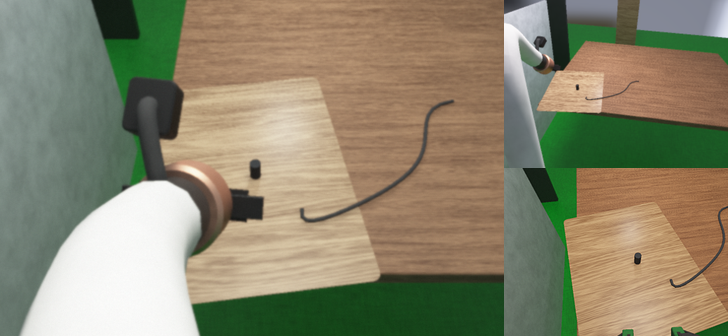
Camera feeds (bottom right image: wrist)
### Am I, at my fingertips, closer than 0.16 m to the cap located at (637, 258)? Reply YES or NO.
NO

